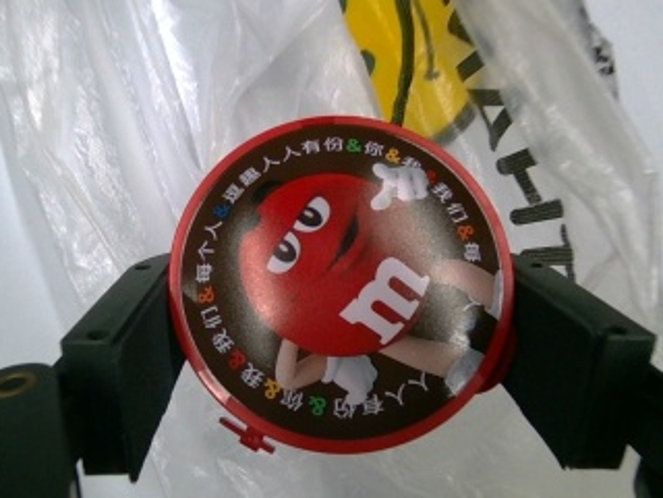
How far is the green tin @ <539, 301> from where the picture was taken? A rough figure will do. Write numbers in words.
no green tin in this image
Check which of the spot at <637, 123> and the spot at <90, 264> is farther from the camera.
the spot at <637, 123>
